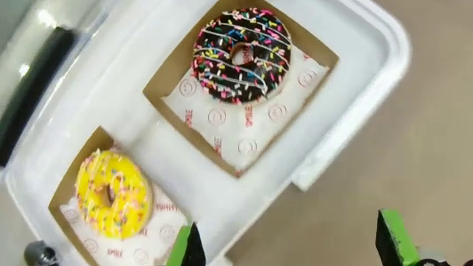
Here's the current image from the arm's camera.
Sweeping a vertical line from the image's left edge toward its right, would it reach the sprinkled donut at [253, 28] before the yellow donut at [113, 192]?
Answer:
no
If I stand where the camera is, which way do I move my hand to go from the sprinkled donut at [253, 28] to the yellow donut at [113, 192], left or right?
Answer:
left
